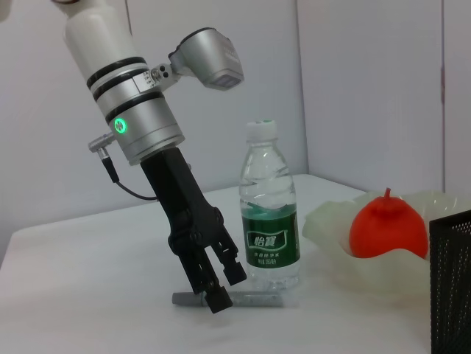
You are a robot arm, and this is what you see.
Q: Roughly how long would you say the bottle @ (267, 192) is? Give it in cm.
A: 17.8 cm
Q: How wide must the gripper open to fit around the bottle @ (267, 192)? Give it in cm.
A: 5.7 cm
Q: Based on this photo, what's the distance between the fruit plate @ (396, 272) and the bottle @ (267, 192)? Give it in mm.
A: 141 mm
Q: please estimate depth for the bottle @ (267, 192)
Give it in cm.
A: 44.8 cm
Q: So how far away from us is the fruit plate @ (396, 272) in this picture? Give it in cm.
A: 40.8 cm
